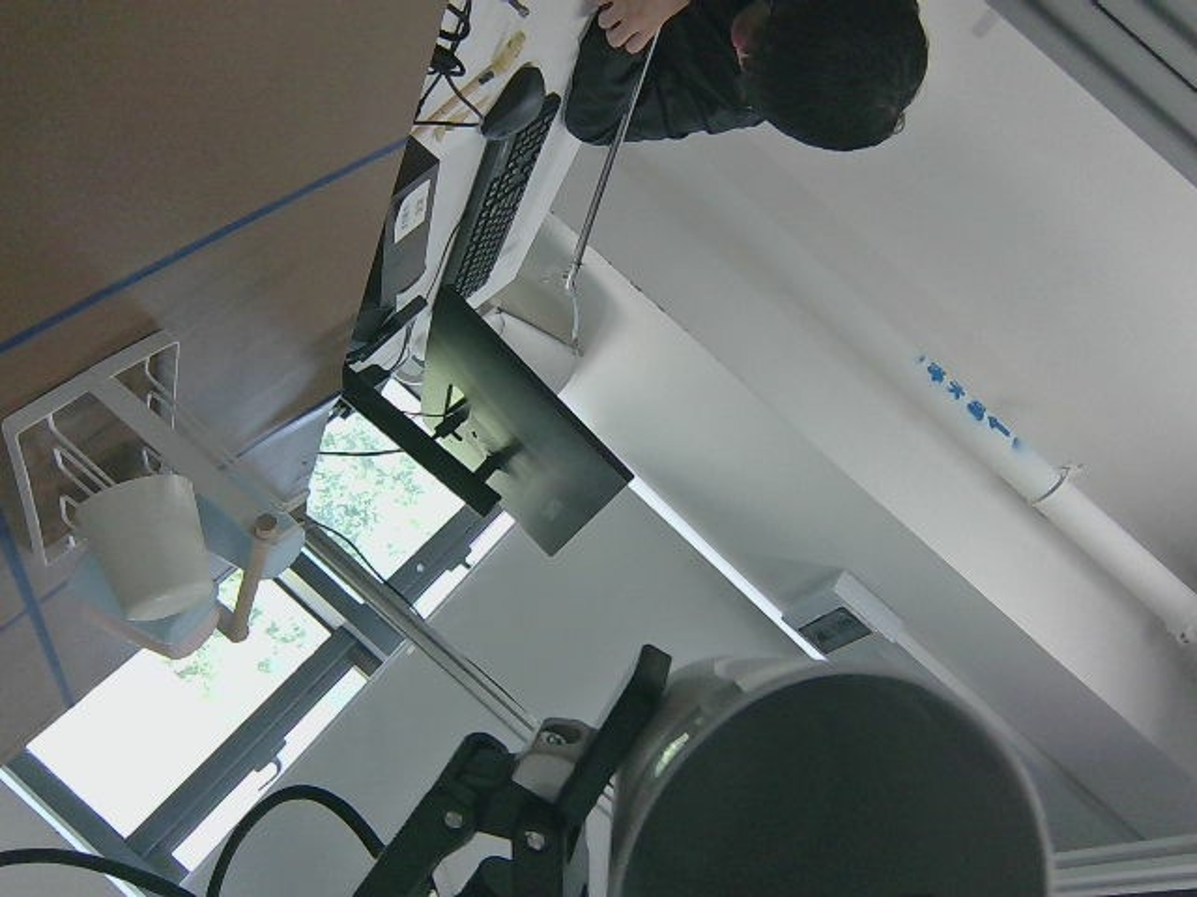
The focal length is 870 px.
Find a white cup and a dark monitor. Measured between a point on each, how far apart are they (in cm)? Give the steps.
White cup: pixel (139, 524), depth ≈ 58.1 cm
Dark monitor: pixel (505, 425), depth ≈ 112.6 cm
Difference across the image ≈ 20.5 cm
Depth difference = 112.6 - 58.1 = 54.5 cm
Total distance = sqrt(difference across the image^2 + depth difference^2) = sqrt(20.5^2 + 54.5^2) = 58.2 cm
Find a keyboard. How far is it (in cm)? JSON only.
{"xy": [509, 159], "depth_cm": 123.3}
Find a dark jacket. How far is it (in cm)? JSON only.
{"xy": [692, 94], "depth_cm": 132.0}
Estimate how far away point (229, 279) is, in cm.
67.9
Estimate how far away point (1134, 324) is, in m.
2.398
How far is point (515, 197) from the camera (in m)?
1.371
